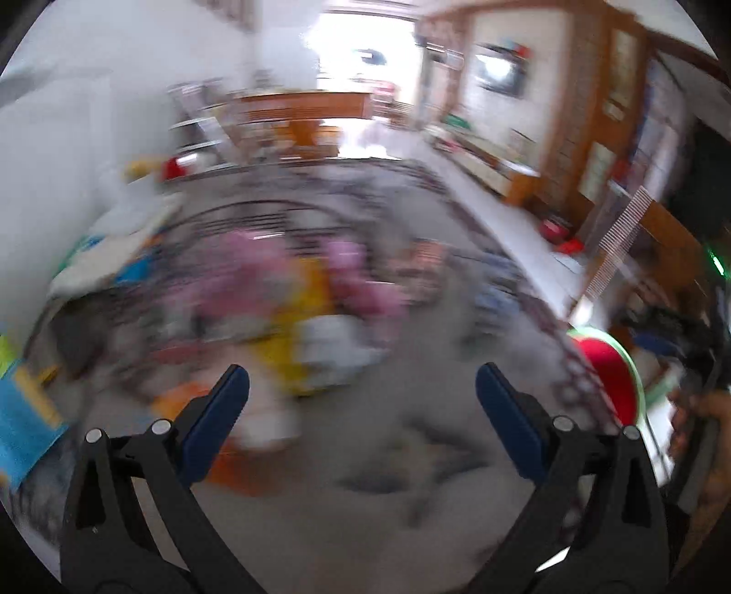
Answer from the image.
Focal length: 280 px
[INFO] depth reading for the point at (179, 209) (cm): 49.4
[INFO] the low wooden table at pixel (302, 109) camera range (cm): 65.3
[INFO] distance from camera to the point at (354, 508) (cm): 17.2
